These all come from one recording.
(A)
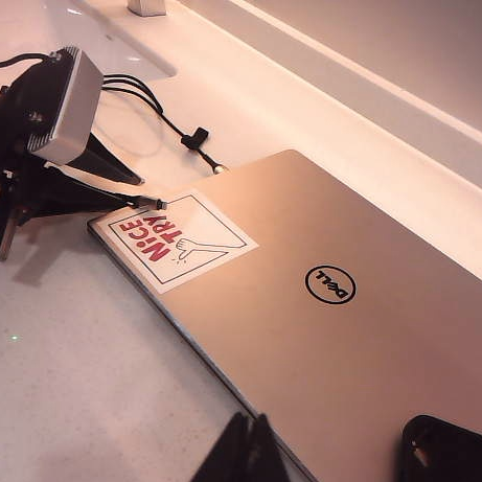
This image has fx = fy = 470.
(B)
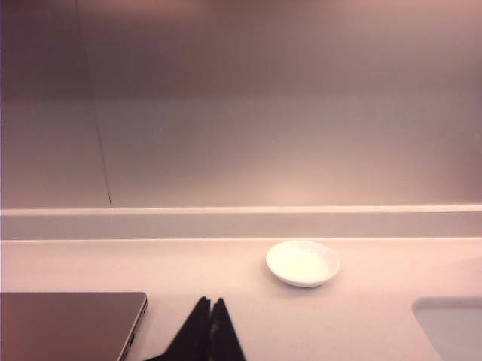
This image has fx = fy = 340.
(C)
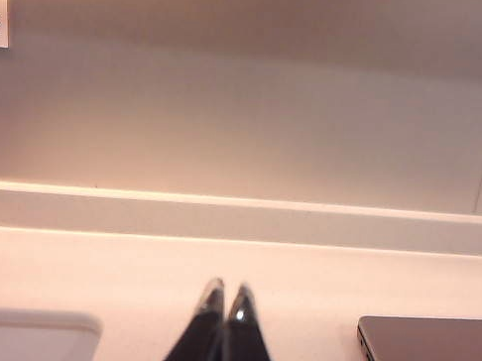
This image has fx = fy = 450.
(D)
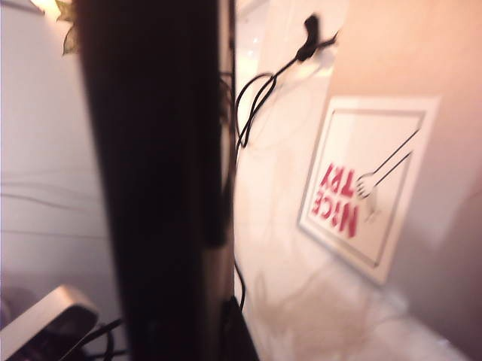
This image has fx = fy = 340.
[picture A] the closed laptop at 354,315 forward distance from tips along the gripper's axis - 8 inches
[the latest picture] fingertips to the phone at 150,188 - Left 0 inches / up 2 inches / back 0 inches
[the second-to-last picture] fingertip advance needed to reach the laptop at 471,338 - 8 inches
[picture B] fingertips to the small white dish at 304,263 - 17 inches
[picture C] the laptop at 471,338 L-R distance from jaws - Right 7 inches
